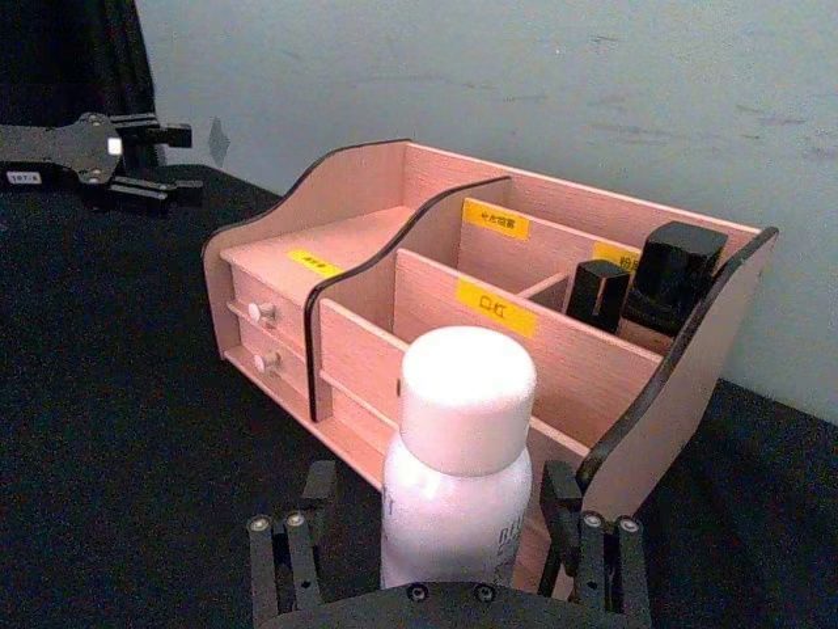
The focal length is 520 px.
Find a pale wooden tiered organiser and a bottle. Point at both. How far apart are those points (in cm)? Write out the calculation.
Pale wooden tiered organiser: pixel (400, 285), depth ≈ 31.3 cm
Bottle: pixel (458, 472), depth ≈ 13.3 cm
Difference across the image ≈ 6.2 cm
Depth difference = 31.3 - 13.3 = 18.0 cm
Total distance = sqrt(difference across the image^2 + depth difference^2) = sqrt(6.2^2 + 18.0^2) = 19.0 cm
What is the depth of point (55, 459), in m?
0.287
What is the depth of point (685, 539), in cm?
25.8
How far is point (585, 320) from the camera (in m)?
0.256
